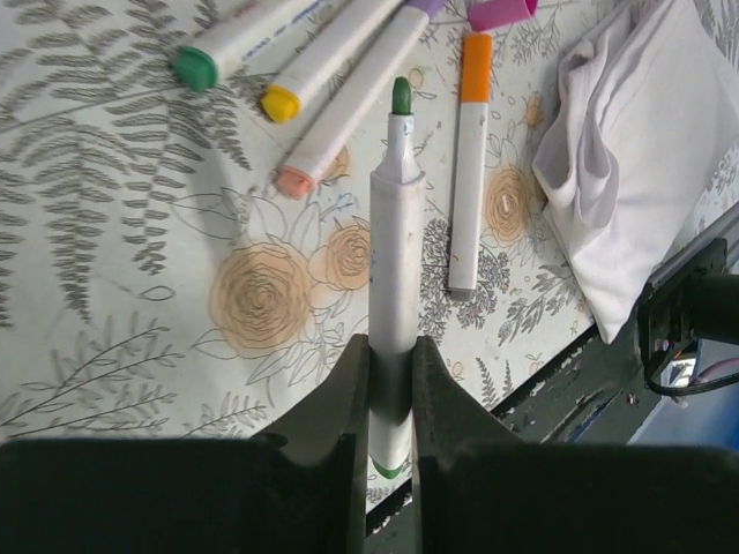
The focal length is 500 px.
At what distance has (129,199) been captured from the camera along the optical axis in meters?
0.148

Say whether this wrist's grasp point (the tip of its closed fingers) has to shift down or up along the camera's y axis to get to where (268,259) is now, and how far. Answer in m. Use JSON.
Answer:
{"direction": "up", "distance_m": 0.027}

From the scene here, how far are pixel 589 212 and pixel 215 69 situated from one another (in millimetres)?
192

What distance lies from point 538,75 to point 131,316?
234mm

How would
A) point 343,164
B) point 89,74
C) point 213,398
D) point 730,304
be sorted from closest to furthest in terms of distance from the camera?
point 89,74 → point 213,398 → point 343,164 → point 730,304

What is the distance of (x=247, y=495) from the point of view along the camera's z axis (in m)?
0.033

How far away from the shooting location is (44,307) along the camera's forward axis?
138 millimetres

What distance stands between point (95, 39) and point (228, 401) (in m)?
0.116

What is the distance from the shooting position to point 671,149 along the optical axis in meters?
0.324

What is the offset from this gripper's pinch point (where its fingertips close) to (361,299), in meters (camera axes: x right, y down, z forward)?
(-0.010, -0.012, 0.058)

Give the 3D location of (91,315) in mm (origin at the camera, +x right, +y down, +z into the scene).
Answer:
(-79, 11, 145)

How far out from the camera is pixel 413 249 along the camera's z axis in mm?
114

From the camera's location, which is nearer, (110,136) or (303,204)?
(110,136)

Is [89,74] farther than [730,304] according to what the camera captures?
No

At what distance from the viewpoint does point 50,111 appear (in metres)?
0.134

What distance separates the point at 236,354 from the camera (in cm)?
17.5

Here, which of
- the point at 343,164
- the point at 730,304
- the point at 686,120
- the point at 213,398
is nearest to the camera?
the point at 213,398

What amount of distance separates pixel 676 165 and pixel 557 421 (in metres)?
0.195

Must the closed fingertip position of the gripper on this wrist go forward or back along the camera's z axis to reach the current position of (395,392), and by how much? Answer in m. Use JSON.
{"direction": "back", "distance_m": 0.022}

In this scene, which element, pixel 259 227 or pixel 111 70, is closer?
pixel 111 70

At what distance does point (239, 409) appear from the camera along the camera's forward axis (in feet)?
0.583

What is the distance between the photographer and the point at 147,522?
0.032 m

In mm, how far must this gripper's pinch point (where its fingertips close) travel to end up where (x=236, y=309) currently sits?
58

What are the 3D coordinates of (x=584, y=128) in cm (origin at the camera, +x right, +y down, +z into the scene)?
(11.8, -8.1, 26.5)

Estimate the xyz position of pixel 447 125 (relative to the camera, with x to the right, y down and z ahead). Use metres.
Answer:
(0.036, -0.070, 0.227)

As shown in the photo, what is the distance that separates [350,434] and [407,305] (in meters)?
0.046

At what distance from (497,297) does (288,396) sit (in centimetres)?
13.0
